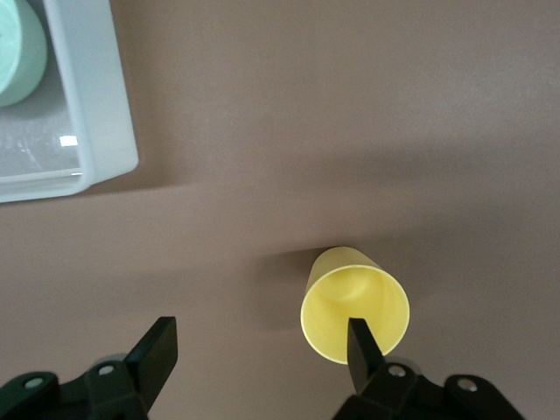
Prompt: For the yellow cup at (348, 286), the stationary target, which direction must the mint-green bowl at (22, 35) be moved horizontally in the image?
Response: Right.

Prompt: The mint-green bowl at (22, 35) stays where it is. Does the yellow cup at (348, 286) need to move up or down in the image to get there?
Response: Up.

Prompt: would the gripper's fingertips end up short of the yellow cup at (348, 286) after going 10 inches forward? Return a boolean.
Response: False

